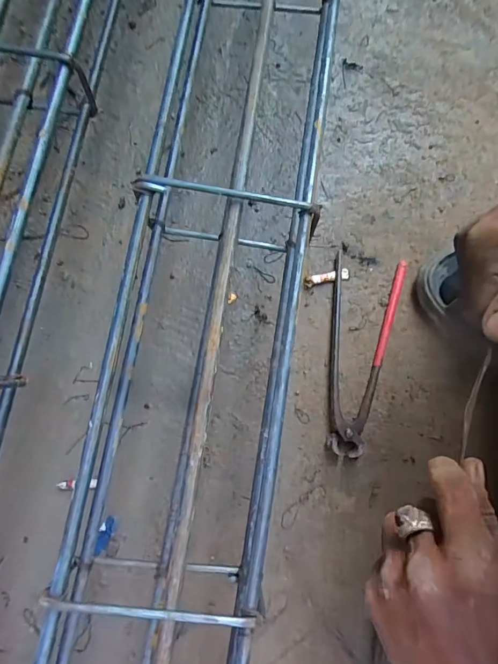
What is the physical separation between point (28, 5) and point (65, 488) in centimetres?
58.4

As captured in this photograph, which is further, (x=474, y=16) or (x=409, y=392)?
(x=474, y=16)

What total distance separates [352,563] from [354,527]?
0.107ft

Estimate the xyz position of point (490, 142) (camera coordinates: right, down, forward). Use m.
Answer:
(0.281, -0.220, 0.480)

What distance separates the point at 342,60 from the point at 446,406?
1.396 feet

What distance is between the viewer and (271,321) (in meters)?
0.440

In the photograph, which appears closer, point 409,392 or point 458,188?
point 409,392

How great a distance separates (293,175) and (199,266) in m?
0.151

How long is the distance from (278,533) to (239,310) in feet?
0.740

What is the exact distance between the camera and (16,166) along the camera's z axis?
472 millimetres

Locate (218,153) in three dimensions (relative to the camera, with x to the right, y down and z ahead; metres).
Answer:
(-0.036, -0.210, 0.486)

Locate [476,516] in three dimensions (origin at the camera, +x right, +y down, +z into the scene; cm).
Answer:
(10.8, 8.7, 19.6)

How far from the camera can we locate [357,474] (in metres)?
0.412

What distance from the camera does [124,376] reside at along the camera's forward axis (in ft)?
1.113

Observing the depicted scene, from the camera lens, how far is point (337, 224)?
46.3 centimetres

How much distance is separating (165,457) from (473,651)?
0.982 ft

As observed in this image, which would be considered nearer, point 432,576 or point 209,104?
point 432,576

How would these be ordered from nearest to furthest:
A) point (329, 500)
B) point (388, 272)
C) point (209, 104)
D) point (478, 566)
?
point (478, 566)
point (329, 500)
point (388, 272)
point (209, 104)

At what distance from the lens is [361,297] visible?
447 millimetres

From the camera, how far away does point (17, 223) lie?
0.984 ft

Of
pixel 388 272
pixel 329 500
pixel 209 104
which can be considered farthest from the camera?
pixel 209 104

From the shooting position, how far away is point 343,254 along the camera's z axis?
45.4 centimetres

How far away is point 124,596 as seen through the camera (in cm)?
38.1
